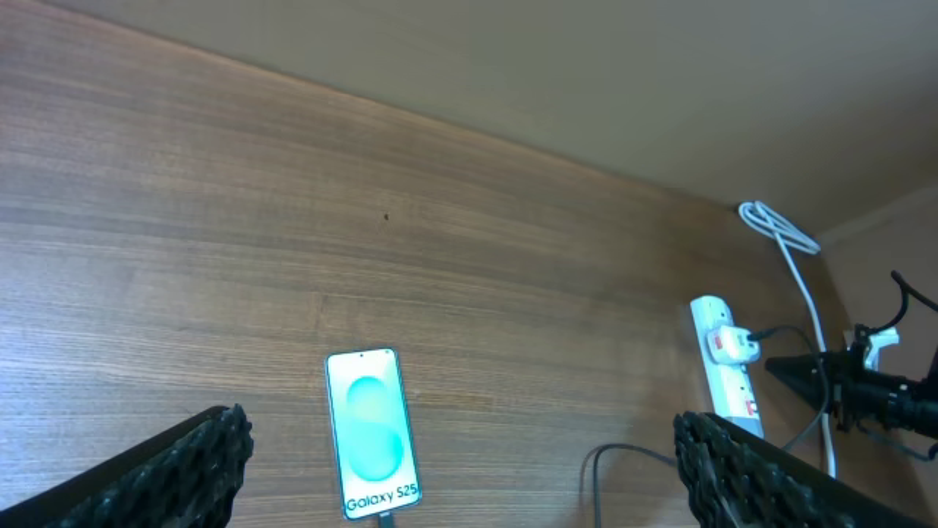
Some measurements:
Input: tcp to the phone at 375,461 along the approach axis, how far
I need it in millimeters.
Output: About 235 mm, forward only.
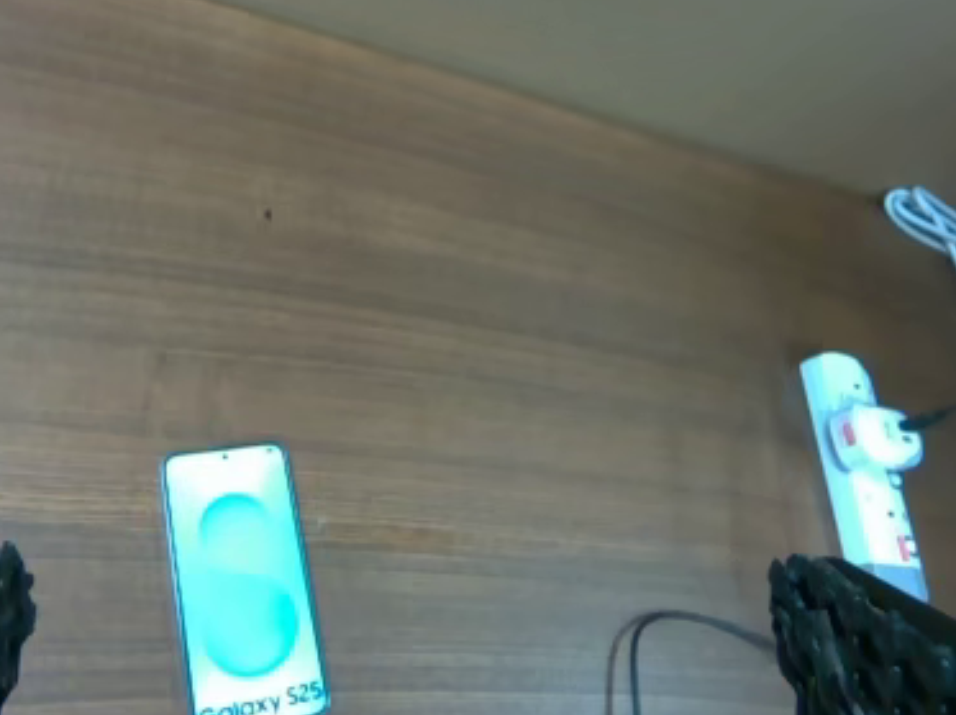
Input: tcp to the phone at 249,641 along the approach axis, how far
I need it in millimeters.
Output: About 234 mm, forward only.
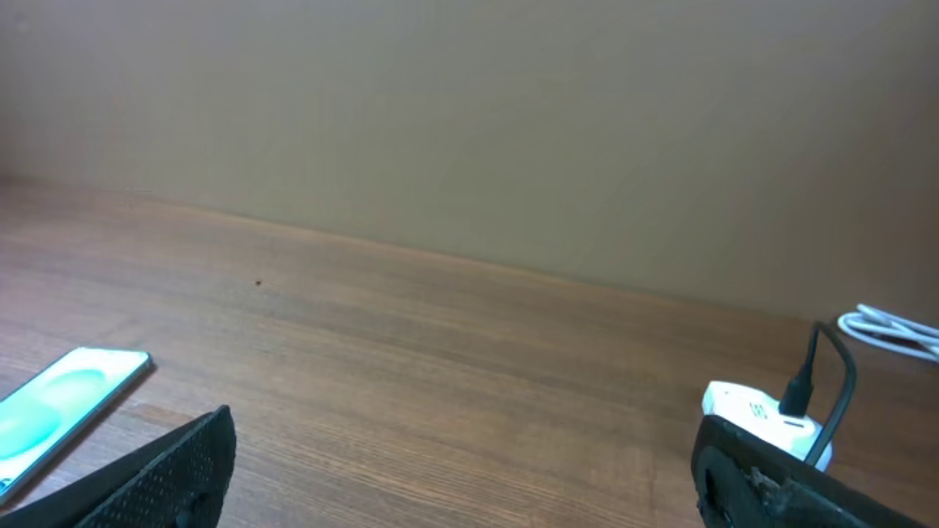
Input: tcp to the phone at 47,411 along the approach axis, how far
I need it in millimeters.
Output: About 184 mm, forward only.
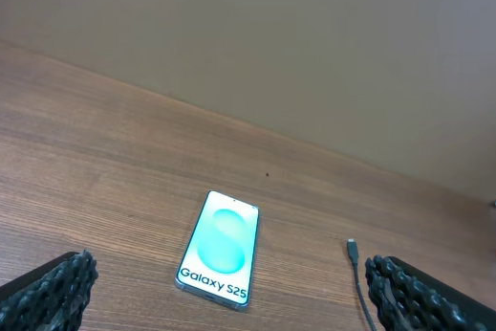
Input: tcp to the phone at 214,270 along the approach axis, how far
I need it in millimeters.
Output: About 146 mm, forward only.
